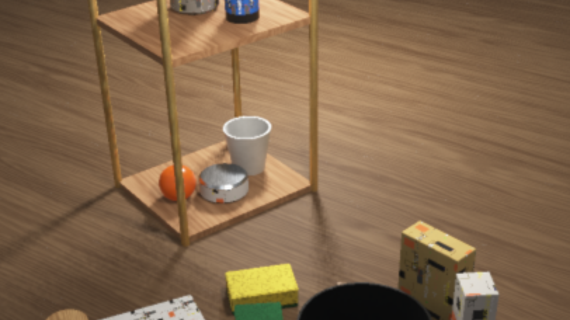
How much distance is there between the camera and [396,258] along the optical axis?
1.38 m

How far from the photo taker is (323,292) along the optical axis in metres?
1.16

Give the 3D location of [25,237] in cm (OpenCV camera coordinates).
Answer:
(-43.1, 12.9, 144.6)

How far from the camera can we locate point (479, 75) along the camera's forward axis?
194.7 centimetres

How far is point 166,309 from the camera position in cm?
124.7

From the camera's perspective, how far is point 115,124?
179.0 centimetres

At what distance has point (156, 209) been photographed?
1.49 m

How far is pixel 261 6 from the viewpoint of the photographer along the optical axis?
1440mm

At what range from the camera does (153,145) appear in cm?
171.1

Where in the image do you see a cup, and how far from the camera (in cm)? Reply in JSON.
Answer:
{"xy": [247, 148], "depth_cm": 154.1}
